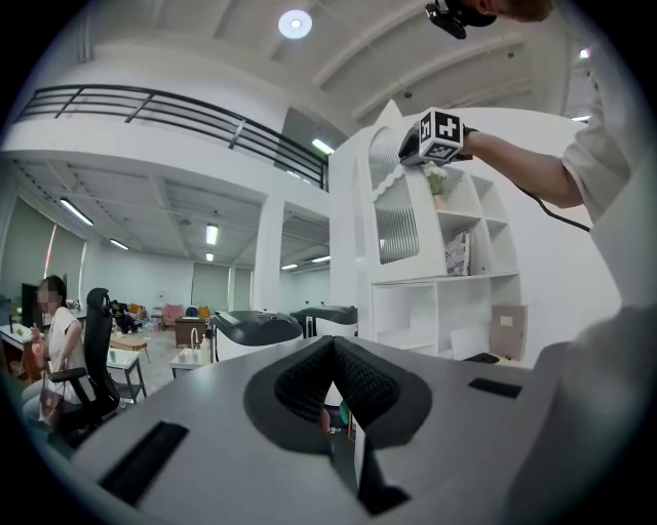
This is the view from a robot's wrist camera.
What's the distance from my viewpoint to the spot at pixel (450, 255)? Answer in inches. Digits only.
30.9

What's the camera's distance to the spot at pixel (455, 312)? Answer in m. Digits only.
0.902

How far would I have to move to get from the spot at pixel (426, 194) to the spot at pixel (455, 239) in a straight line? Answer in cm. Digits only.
66.9

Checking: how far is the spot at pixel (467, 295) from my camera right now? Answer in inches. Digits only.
34.9

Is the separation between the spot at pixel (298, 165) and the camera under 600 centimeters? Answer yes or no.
yes

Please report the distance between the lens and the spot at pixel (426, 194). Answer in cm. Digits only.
32.2

